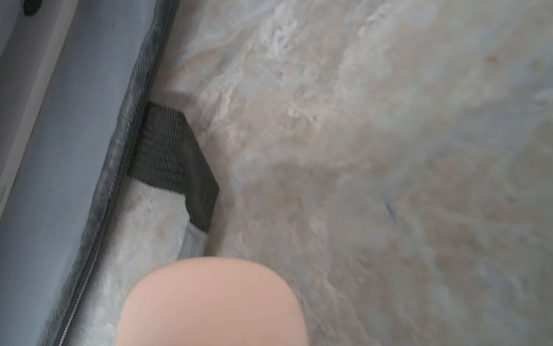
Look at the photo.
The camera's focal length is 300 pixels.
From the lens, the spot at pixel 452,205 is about 13 centimeters away.
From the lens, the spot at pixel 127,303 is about 7 centimeters away.
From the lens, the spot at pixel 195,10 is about 17 centimeters away.
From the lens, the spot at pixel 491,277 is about 12 centimeters away.
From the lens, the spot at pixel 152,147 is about 14 centimeters away.
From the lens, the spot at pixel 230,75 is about 15 centimeters away.
